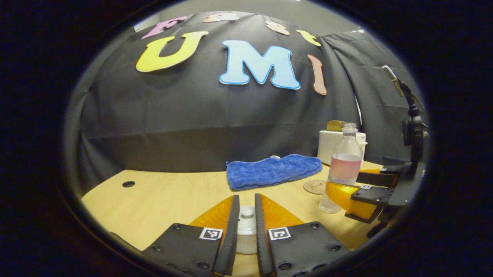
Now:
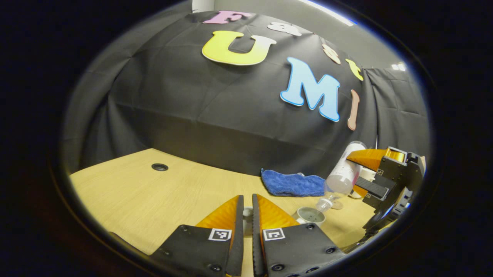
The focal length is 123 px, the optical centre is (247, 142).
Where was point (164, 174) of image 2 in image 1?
[133, 189]
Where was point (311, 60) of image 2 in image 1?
[252, 37]
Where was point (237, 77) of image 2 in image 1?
[171, 78]
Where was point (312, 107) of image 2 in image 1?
[261, 81]
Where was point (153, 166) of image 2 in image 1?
[123, 184]
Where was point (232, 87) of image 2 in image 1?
[167, 89]
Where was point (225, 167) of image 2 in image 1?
[188, 170]
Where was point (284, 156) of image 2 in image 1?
[245, 142]
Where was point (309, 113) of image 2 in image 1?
[260, 88]
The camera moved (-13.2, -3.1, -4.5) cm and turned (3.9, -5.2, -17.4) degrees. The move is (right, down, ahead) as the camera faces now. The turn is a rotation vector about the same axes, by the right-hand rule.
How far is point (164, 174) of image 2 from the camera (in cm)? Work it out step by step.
Same point in image 1: (133, 189)
Lens distortion: too large to triangulate
Depth ~ 29.5 cm
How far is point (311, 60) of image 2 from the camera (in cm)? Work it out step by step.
Same point in image 1: (252, 37)
Lens distortion: too large to triangulate
Depth ~ 50.1 cm
